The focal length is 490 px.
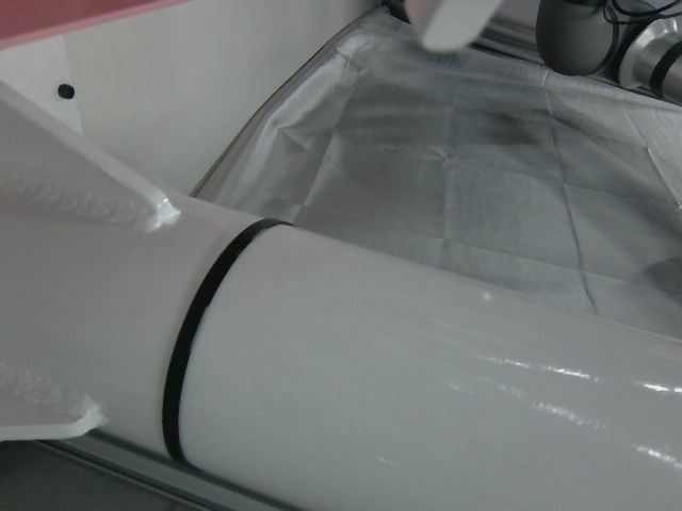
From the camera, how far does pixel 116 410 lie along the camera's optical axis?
199 mm

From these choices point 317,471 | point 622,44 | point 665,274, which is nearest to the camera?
point 317,471

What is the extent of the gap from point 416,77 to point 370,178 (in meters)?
0.396

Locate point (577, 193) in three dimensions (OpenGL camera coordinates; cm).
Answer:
(36.6, 9.7, -76.8)

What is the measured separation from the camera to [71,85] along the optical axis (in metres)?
0.351

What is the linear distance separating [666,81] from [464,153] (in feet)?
1.049

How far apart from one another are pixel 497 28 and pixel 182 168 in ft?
3.253

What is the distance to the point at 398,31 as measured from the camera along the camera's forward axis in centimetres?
116.4

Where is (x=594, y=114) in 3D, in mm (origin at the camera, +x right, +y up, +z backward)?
(518, 291, -1011)

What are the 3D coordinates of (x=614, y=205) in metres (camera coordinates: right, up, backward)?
(0.421, 0.077, -0.760)

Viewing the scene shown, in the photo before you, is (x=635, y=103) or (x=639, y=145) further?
(x=635, y=103)

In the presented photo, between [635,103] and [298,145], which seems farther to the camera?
[635,103]

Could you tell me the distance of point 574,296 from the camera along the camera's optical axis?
593mm

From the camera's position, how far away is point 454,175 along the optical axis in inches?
29.43

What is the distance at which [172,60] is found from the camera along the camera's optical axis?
1.527 ft

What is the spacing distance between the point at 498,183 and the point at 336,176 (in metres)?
0.253

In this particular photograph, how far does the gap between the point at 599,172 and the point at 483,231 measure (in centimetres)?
32.0

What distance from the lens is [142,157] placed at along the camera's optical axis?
1.525ft

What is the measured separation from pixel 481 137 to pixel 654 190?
299 millimetres

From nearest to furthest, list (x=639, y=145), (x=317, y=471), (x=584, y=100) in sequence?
1. (x=317, y=471)
2. (x=639, y=145)
3. (x=584, y=100)

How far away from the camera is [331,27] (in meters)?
0.932

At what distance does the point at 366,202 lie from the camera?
66.1 centimetres

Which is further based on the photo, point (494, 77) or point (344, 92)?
point (494, 77)
